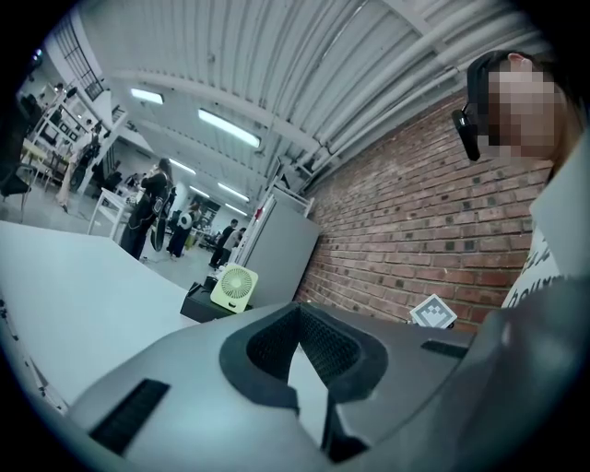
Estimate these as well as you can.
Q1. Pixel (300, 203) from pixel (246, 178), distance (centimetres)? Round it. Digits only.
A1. 269

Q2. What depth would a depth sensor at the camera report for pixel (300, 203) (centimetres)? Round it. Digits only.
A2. 186

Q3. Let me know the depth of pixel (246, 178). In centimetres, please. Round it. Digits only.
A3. 373

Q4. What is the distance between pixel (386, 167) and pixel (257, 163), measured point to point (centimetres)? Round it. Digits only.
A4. 296

